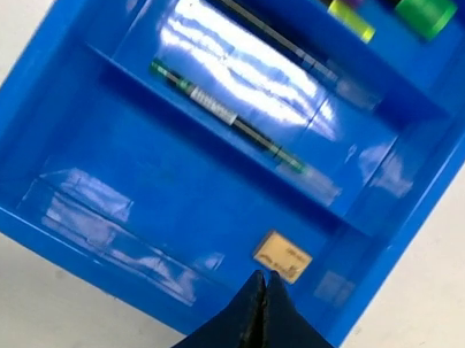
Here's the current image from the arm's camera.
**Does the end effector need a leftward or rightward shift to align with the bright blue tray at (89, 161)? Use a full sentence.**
From the hand's current position, the bright blue tray at (89, 161) is to the left.

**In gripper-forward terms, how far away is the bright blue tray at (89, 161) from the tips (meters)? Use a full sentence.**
To be level with the bright blue tray at (89, 161), the gripper must still advance 0.12 meters.

